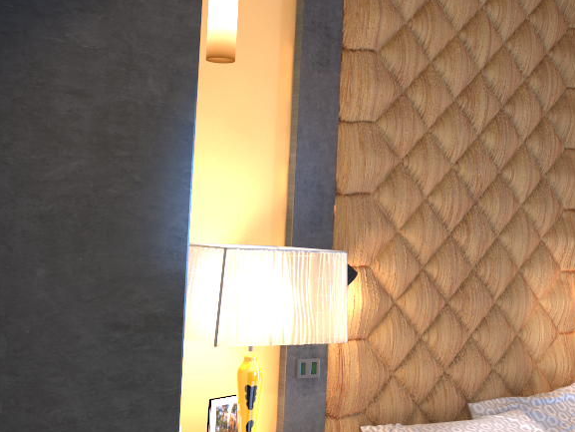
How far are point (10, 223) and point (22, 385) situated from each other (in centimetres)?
30

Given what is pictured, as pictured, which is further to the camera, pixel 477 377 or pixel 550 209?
pixel 550 209

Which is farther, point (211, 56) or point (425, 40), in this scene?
point (425, 40)

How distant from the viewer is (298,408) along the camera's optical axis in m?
3.46

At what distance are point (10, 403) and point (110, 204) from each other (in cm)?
42

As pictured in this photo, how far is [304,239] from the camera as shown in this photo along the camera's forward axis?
3.46 metres

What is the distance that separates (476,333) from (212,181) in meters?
1.45

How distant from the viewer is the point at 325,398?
3529 millimetres

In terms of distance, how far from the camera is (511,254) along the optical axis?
161 inches

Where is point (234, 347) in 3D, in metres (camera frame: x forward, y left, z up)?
(3.35, 0.20, -0.50)

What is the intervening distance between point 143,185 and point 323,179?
5.84 ft

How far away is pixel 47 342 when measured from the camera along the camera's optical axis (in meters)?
1.68

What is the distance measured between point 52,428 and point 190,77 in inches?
29.6

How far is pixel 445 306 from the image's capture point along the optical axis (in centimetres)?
386

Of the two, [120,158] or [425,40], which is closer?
[120,158]

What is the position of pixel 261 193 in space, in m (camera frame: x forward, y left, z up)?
(3.41, 0.10, 0.09)

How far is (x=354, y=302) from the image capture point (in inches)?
139

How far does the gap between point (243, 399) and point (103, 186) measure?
1.37m

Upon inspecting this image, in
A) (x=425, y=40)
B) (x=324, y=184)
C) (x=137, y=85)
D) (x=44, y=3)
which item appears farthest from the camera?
(x=425, y=40)

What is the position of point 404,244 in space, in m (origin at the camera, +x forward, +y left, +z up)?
(3.70, -0.48, -0.12)

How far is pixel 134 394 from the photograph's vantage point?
5.84 ft

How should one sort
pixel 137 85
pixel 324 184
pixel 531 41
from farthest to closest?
pixel 531 41 > pixel 324 184 > pixel 137 85

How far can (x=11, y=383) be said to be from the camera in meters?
1.64
